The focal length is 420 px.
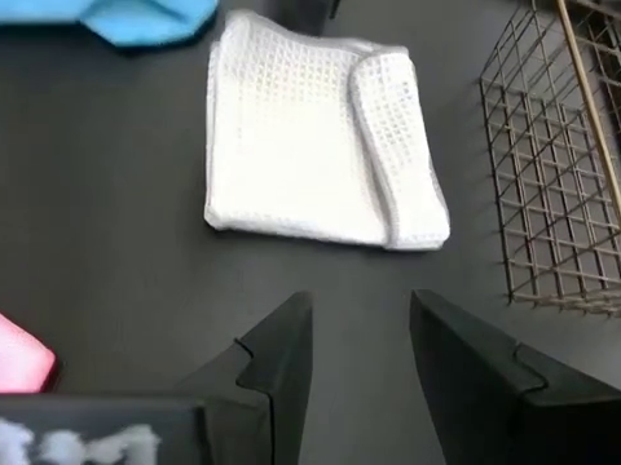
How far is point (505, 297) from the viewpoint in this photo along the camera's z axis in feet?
1.08

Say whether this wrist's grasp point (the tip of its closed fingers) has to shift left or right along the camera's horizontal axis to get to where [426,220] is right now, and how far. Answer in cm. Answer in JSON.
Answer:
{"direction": "right", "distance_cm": 7.2}

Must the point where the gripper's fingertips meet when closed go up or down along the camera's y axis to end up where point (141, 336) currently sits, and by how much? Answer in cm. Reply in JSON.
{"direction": "down", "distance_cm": 4.1}

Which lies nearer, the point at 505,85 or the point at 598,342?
the point at 598,342

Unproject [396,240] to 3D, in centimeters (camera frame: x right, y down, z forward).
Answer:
(6.1, 0.6, 29.4)

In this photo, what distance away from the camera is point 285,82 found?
33.5 centimetres

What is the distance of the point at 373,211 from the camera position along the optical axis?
0.31m

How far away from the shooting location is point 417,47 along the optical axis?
422 mm

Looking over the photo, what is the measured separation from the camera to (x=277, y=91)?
32.9 cm

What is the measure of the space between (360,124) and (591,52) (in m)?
0.38

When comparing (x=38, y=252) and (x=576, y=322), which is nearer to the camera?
(x=38, y=252)

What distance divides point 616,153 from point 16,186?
0.55 meters

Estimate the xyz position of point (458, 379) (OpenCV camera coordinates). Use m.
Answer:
(0.027, 0.027, 0.075)

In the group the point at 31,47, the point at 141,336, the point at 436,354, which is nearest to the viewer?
the point at 436,354

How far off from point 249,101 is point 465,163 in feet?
0.65

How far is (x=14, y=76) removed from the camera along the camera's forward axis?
28.1 cm

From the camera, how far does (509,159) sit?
394 mm

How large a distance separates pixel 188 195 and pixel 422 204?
16.6 centimetres

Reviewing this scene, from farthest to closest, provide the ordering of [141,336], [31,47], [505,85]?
1. [505,85]
2. [31,47]
3. [141,336]

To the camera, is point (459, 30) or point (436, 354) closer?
point (436, 354)

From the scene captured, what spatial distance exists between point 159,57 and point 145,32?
0.02 metres

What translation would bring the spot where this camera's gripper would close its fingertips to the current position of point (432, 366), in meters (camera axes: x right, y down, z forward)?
(0.013, 0.009, -0.021)

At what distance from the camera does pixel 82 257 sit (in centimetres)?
25.1

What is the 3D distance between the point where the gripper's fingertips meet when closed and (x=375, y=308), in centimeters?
19.1

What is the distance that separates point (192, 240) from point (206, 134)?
0.08 m

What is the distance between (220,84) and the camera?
12.08 inches

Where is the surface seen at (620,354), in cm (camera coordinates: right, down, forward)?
(25.8, 10.2, 34.0)
